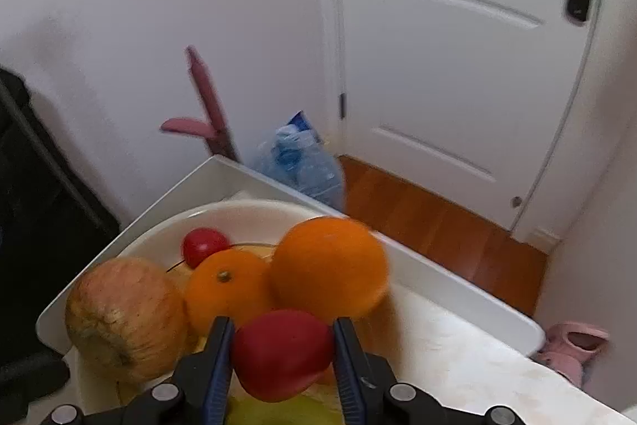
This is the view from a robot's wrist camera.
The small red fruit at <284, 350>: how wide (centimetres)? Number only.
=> 3.5
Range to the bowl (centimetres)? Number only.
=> 23.0
